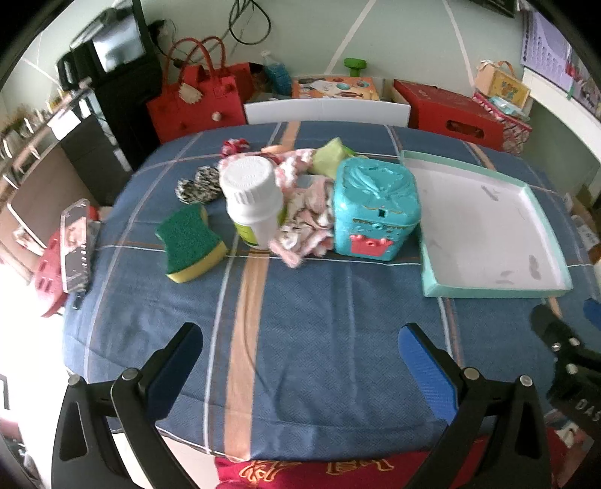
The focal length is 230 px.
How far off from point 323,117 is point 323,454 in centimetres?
61.6

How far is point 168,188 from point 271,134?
0.232 metres

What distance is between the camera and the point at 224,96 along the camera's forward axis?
45.9 centimetres

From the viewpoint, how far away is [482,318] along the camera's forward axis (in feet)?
0.642

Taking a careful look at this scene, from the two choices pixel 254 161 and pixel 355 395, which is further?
pixel 254 161

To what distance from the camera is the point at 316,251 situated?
10.01 inches

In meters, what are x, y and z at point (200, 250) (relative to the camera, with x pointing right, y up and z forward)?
(-0.112, 0.009, 0.245)

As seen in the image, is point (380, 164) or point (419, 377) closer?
point (419, 377)

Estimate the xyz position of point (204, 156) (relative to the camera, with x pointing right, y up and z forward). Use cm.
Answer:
(-19.0, 20.4, 40.2)

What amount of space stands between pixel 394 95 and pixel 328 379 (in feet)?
2.436

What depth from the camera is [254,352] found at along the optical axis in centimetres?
20.7

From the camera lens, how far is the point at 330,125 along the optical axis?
44.0 centimetres

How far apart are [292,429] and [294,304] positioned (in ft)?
0.407

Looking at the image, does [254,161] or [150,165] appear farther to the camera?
[150,165]

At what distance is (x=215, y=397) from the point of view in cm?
18.3

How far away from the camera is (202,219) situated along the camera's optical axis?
10.81 inches

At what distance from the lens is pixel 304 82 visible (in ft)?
1.764

